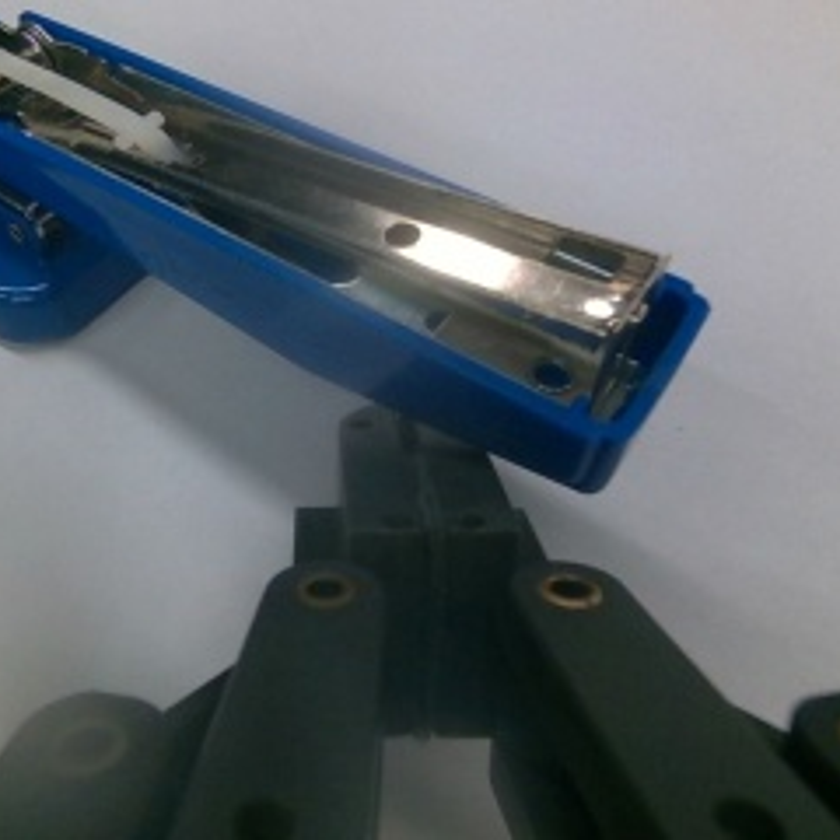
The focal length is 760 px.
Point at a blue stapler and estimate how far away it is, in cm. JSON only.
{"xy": [40, 169], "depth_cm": 10.6}
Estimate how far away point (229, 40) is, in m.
0.17
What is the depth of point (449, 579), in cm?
7.4
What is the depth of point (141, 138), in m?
0.10
